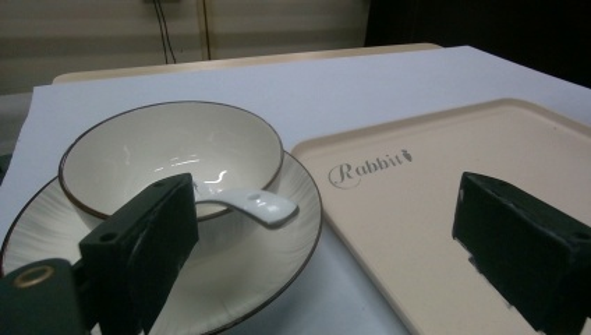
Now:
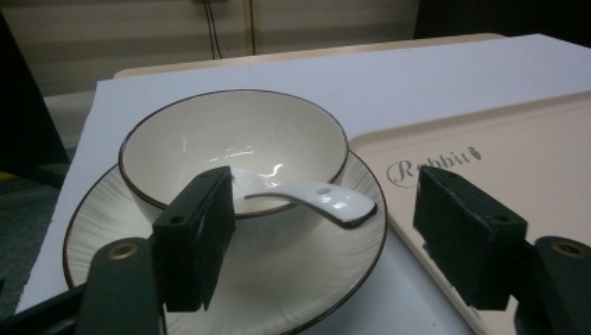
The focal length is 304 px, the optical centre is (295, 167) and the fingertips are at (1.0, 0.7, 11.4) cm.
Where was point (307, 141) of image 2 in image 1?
[248, 149]
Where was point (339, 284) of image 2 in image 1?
[277, 279]
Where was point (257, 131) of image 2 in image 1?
[201, 141]
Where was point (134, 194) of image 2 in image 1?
[76, 207]
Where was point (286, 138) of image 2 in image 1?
[229, 147]
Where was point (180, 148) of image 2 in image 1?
[124, 159]
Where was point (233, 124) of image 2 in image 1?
[177, 135]
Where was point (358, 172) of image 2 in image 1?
[300, 176]
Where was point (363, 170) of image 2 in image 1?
[303, 175]
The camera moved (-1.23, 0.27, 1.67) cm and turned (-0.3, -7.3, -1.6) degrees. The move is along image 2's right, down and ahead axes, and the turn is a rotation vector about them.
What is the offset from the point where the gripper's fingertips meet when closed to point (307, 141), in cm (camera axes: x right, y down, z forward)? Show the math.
Match in image 1: (248, 149)
Lens distortion: small
Corrected for the turn = (248, 149) rotated by (0.3, 7.3, 1.6) degrees = (288, 147)
Shift in x = 288 − 307 = -19 px
Pixels from centre = 288 − 295 = -7 px
Depth = (focal length × move right − pixels from centre × move ahead) ÷ shift = (304 × (-1.23) − (-7) × 1.67) ÷ (-19) = (-373.92 − (-11.69)) ÷ (-19) = -362.23 ÷ (-19) = 19.1 cm
Right of the camera = (x − centre x) × depth ÷ focal length = (307 − 295) × 19.1 ÷ 304 = 0.8 cm
Down from the camera = (y − centre y) × depth ÷ focal length = (141 − 167) × 19.1 ÷ 304 = -1.6 cm
Offset = (right, down, depth) − fingertips = (0.8, -1.6, 19.1) − (1.0, 0.7, 11.4) = (-0.2, -2.3, 7.7) cm
Between the fingers? no
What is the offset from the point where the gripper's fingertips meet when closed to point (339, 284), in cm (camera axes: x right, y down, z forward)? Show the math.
Match in image 1: (277, 279)
Lens distortion: small
Corrected for the turn = (277, 279) rotated by (0.3, 7.3, 1.6) degrees = (313, 277)
Shift in x = 313 − 339 = -26 px
Pixels from centre = 313 − 295 = 18 px
Depth = (focal length × move right − pixels from centre × move ahead) ÷ shift = (304 × (-1.23) − 18 × 1.67) ÷ (-26) = (-373.92 − 30.06) ÷ (-26) = -403.98 ÷ (-26) = 15.5 cm
Right of the camera = (x − centre x) × depth ÷ focal length = (339 − 295) × 15.5 ÷ 304 = 2.2 cm
Down from the camera = (y − centre y) × depth ÷ focal length = (284 − 167) × 15.5 ÷ 304 = 6.0 cm
Offset = (right, down, depth) − fingertips = (2.2, 6.0, 15.5) − (1.0, 0.7, 11.4) = (1.2, 5.3, 4.1) cm
Between the fingers? no
